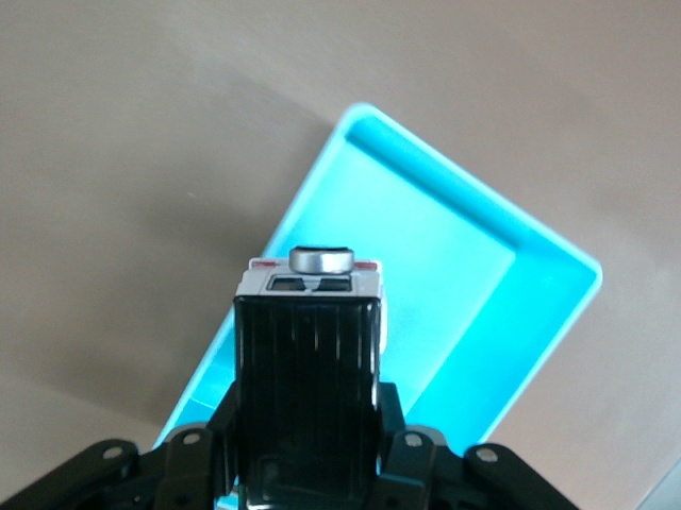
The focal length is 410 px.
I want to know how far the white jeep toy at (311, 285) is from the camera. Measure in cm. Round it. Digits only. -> 13
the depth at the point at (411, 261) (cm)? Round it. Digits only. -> 40
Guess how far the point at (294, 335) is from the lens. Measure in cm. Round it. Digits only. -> 12
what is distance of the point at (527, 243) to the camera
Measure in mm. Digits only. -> 393
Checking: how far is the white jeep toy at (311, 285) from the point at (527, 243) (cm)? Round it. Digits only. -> 32
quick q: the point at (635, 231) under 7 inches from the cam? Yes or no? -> No.
